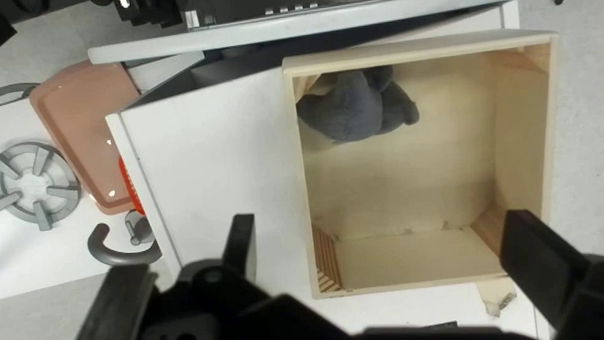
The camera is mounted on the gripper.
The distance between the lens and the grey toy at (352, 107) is 22.9 centimeters.
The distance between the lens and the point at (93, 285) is 133.7 centimeters.
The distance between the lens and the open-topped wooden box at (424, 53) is 21.8 centimeters.
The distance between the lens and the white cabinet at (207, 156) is 29.7 centimeters.
